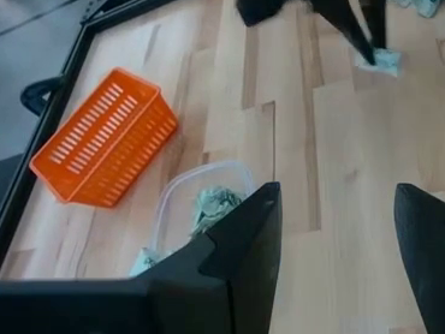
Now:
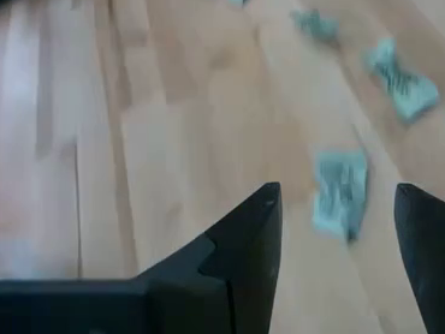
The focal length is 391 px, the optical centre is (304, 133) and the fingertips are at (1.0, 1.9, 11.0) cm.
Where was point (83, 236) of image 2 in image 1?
[277, 174]
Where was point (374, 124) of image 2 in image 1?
out of view
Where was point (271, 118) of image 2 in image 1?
out of view
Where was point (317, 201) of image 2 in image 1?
out of view
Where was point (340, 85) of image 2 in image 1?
out of view
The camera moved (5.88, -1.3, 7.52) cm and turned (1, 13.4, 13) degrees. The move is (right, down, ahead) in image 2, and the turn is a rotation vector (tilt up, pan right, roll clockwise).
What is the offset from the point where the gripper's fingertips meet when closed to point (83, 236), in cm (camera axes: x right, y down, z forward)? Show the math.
Same point in image 1: (277, 174)
Lens distortion: small
Corrected for the turn = (277, 174) rotated by (-1, -13.4, -13) degrees = (194, 199)
Shift in x = 194 - 83 = 111 px
Pixels from centre = 194 - 304 = -110 px
Depth = (focal length * move right - pixels from centre * move ahead) / shift = (391 * 5.88 - (-110) * 7.52) / 111 = (2299.08 - (-827.2)) / 111 = 3126.28 / 111 = 28.2 cm
Right of the camera: about -16.1 cm
Down from the camera: about 7.5 cm
From the fingertips = (right, down, depth) - fingertips = (-16.1, 7.5, 28.2) - (1.0, 1.9, 11.0) = (-17.1, 5.6, 17.2) cm
Would closing now pinch that exact spot? no
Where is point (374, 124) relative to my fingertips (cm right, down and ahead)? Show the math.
Same point in image 1: out of view, so can't triangulate
Estimated depth: about 24.5 cm
Right of the camera = (x - centre x) * depth / focal length = (374 - 304) * 24.5 / 391 = 4.4 cm
Down from the camera = (y - centre y) * depth / focal length = (124 - 133) * 24.5 / 391 = -0.6 cm
From the fingertips = (right, down, depth) - fingertips = (4.4, -0.6, 24.5) - (1.0, 1.9, 11.0) = (3.4, -2.5, 13.5) cm
Would closing now pinch that exact spot? no
